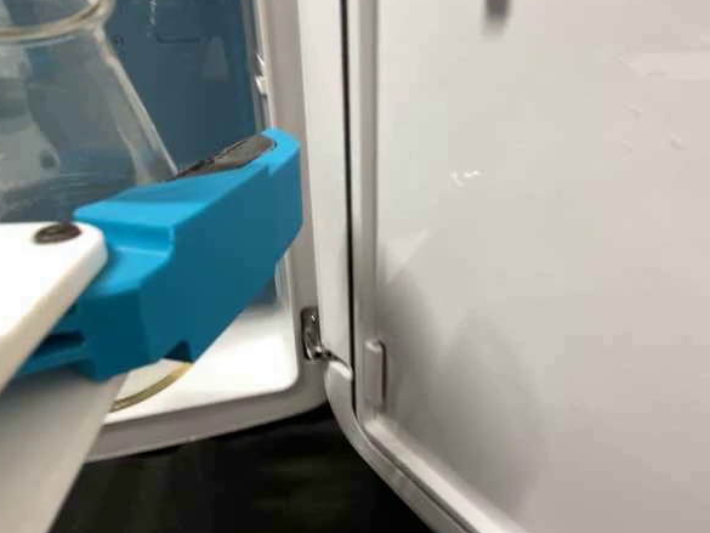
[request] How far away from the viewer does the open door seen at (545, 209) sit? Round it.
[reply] 15 centimetres.
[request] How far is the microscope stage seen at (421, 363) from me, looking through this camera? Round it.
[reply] The camera can't see the microscope stage from here.
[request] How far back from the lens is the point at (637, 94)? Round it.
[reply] 12 centimetres.
